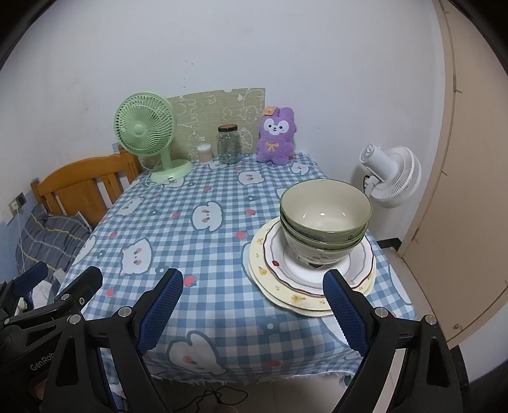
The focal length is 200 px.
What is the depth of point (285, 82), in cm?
60.2
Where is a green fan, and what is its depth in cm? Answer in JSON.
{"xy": [145, 122], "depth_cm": 45.0}
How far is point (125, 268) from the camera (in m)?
0.322
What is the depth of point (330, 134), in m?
0.735
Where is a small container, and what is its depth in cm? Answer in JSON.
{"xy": [228, 138], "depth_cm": 63.9}
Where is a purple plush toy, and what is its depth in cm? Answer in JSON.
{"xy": [277, 128], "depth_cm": 62.8}
